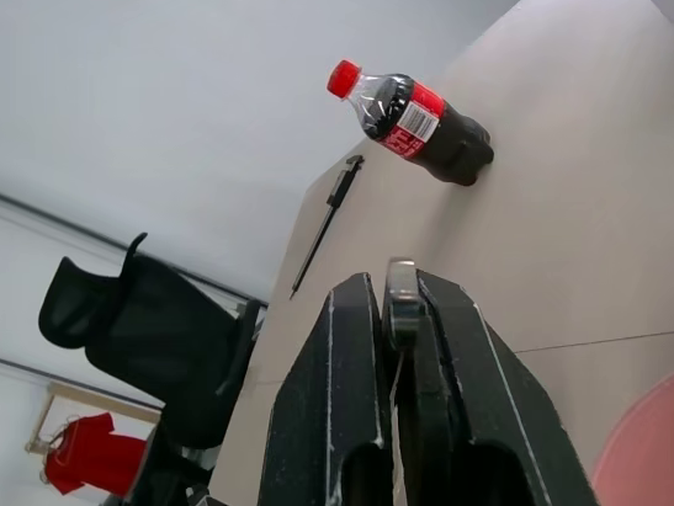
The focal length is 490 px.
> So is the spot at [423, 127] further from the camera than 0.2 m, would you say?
yes
